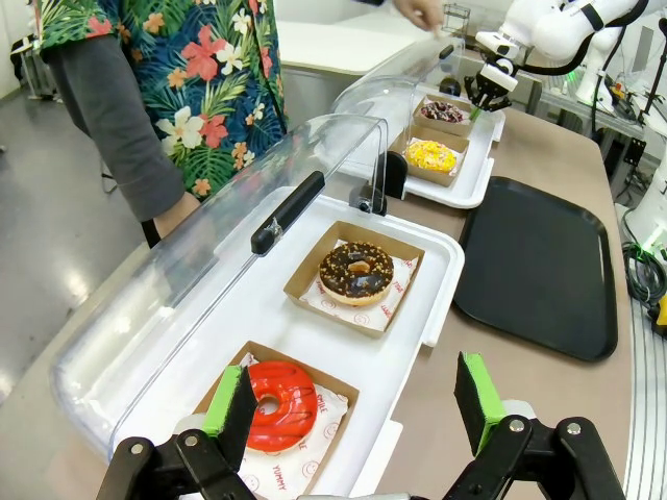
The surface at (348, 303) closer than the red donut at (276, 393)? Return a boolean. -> False
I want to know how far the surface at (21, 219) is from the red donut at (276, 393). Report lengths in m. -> It's about 2.495 meters.
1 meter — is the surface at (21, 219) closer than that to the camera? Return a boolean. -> False
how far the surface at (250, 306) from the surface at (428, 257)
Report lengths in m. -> That's roughly 0.246 meters.
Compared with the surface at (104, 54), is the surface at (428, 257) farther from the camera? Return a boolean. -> True
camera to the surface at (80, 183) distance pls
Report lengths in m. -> Around 2.068 meters.
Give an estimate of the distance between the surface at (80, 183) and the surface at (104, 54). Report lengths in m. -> 2.216 meters
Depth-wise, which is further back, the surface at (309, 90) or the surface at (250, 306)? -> It would be the surface at (309, 90).
